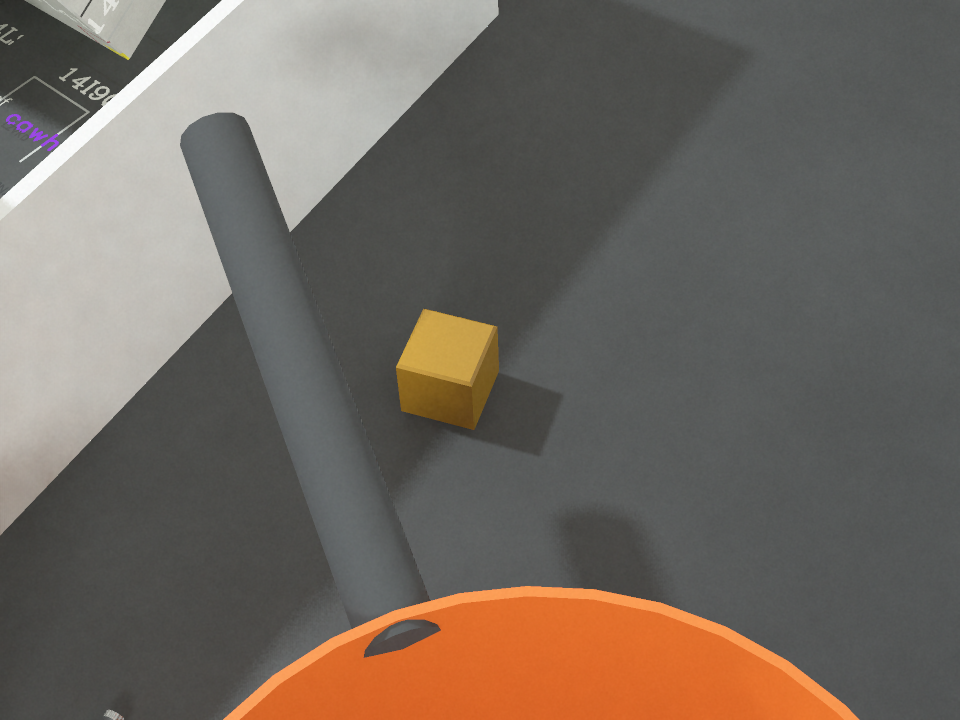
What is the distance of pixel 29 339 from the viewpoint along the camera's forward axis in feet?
1.738

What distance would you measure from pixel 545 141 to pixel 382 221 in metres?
0.080

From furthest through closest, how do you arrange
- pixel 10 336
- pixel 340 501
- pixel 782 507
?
pixel 782 507
pixel 10 336
pixel 340 501

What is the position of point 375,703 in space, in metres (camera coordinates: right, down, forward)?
(-0.028, 0.093, 0.434)

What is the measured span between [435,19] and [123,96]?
0.623 feet

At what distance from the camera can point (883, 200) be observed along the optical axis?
25.49 inches

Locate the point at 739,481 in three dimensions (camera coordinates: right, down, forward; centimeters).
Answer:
(9.2, 4.3, 56.7)

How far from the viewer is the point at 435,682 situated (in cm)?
43.8

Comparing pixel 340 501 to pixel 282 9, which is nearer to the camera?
pixel 340 501

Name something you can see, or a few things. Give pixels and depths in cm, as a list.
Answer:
- block [448,368]: 56.6 cm

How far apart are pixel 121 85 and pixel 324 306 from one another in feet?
0.452

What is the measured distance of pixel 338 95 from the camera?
634 millimetres

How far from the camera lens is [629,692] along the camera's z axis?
443 mm

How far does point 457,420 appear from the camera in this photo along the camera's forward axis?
22.91 inches

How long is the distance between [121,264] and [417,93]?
18.5 centimetres

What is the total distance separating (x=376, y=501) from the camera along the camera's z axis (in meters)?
0.426

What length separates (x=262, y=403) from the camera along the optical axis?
59.5 centimetres

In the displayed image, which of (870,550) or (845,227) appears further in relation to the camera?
(845,227)
